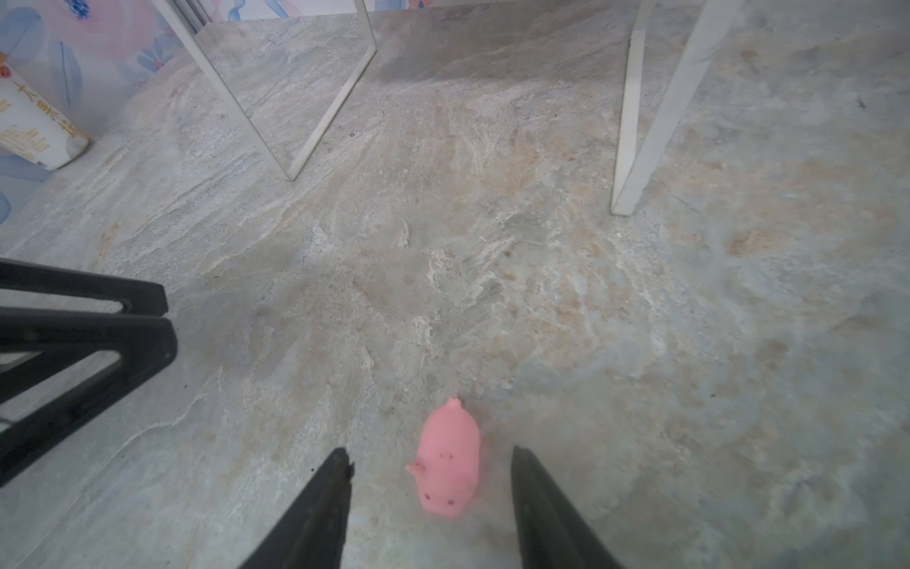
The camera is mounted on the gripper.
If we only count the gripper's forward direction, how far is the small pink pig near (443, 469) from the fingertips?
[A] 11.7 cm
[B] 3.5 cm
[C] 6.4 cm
[B]
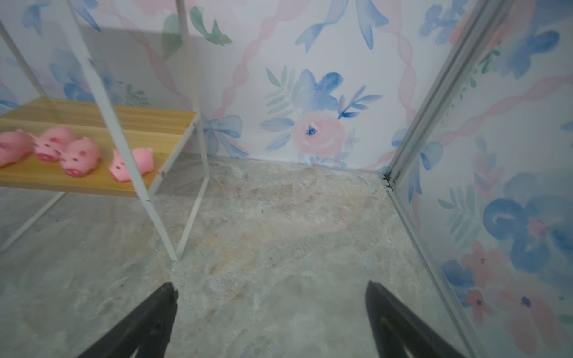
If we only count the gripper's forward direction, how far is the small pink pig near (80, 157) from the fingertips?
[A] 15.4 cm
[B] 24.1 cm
[A]
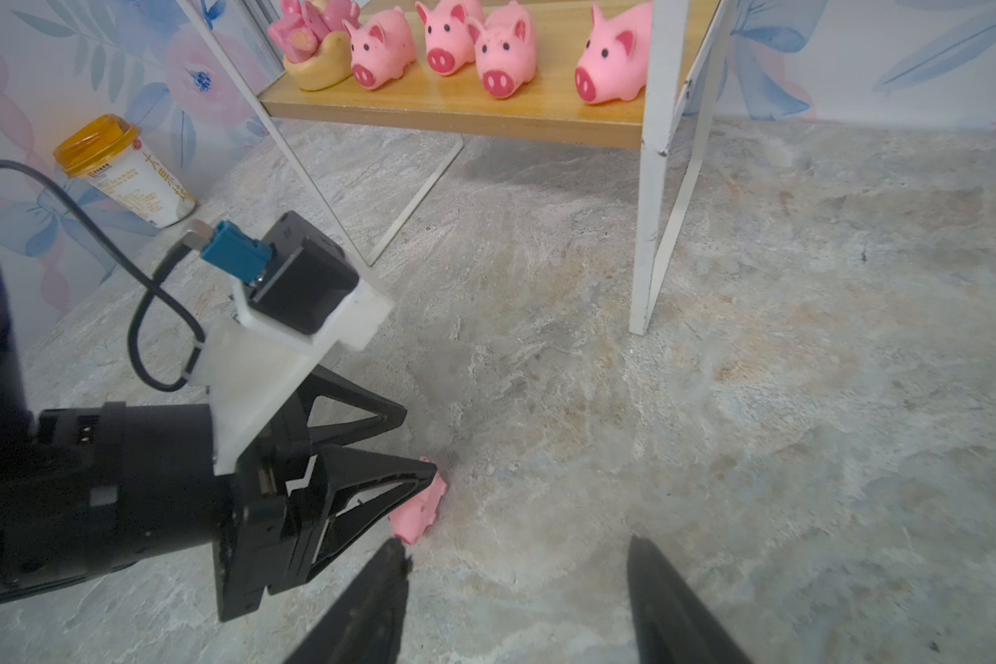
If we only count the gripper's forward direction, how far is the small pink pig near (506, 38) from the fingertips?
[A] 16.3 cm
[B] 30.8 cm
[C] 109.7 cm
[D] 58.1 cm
[A]
